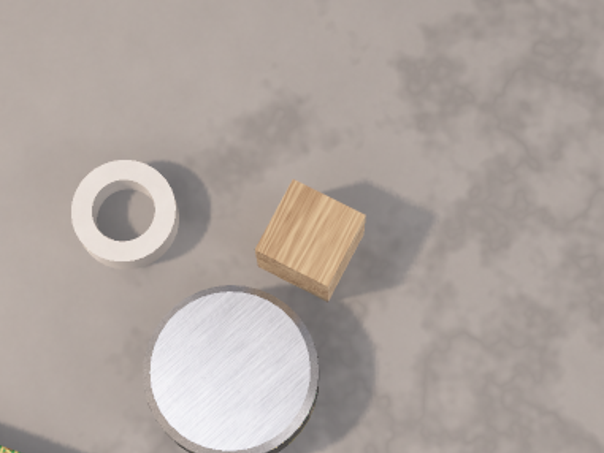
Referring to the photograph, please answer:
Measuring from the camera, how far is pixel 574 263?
830mm

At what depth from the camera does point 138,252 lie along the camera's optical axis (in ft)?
2.68

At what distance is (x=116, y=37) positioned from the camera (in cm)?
86.2

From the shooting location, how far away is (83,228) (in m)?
0.82

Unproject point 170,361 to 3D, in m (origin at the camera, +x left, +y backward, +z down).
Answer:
(0.063, -0.786, 0.065)

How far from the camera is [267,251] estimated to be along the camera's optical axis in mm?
793

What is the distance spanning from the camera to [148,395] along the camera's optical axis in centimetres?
78.6

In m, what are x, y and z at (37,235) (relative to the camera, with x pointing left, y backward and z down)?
(0.136, -0.838, 0.004)

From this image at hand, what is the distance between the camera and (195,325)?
79.0 centimetres

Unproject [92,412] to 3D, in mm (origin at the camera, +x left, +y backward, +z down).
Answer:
(105, -816, 93)

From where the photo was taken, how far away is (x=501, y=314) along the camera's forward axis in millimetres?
825

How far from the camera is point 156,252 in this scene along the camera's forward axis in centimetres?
82.1
